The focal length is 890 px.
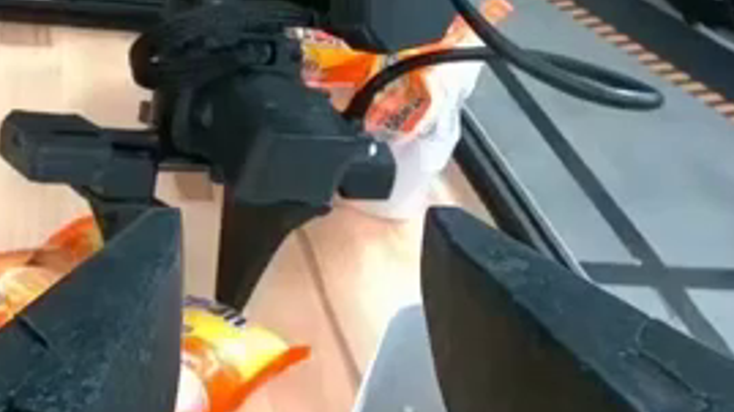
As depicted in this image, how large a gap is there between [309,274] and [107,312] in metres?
0.434

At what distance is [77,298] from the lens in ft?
0.257

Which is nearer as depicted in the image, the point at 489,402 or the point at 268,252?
the point at 489,402

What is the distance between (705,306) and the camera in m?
2.089

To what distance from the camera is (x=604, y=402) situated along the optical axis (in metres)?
0.071

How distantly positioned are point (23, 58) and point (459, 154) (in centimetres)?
31.4

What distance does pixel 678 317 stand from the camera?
2.032 metres

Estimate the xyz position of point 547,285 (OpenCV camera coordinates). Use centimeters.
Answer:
(1.6, 0.7, 8.8)

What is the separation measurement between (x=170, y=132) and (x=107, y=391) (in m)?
0.327

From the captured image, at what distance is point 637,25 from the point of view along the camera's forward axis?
3370mm

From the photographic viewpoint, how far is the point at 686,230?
2.320 m

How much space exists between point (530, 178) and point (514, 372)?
227.0 cm

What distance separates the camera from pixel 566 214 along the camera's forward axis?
2.238 metres

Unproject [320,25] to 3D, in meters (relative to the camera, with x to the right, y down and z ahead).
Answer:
(-0.019, -0.072, 0.353)

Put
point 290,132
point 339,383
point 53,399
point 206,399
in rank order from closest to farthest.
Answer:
point 53,399 → point 290,132 → point 206,399 → point 339,383

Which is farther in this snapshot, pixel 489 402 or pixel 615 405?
pixel 489 402

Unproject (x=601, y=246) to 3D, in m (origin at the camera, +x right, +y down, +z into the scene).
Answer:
(0.524, 0.086, 2.160)

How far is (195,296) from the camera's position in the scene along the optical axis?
1.532 ft

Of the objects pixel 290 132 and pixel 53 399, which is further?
pixel 290 132

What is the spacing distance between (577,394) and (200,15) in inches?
12.46

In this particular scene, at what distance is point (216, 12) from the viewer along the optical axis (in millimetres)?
364

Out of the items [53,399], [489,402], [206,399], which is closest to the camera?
[53,399]

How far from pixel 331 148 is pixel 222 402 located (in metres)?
0.123
